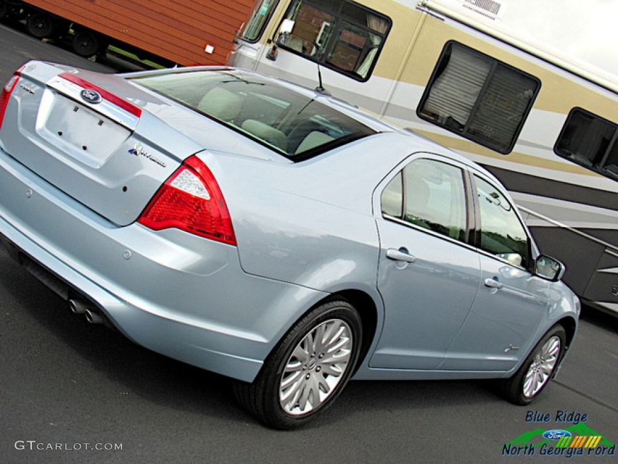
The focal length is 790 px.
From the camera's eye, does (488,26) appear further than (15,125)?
Yes

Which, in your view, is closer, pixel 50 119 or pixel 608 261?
pixel 50 119

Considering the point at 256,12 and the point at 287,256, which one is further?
the point at 256,12

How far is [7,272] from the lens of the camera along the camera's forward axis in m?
5.00

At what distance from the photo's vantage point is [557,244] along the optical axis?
11.4 metres

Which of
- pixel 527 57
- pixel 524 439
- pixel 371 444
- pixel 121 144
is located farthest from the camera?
pixel 527 57

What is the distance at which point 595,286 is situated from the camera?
11.2 metres

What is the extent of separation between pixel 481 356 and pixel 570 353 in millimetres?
3950

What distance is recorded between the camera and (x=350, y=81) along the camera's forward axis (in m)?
11.2

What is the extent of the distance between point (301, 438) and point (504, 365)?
221 centimetres

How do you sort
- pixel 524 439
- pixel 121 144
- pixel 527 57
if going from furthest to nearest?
1. pixel 527 57
2. pixel 524 439
3. pixel 121 144

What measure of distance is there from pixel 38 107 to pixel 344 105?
182cm

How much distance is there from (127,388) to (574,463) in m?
3.15

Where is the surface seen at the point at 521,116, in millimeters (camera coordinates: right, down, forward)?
(3012, -1641, 11258)

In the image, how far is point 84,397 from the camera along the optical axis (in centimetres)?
371

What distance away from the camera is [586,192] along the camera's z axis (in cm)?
1130

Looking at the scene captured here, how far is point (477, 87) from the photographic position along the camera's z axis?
36.8 feet

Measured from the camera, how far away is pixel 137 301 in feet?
11.1

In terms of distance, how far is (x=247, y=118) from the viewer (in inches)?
167

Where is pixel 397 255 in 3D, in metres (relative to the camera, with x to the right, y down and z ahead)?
(0.46, 0.12, 4.15)

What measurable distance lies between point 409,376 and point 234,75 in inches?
84.8

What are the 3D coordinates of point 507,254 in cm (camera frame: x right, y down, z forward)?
(133, 15, 529)

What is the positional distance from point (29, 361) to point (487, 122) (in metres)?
8.63
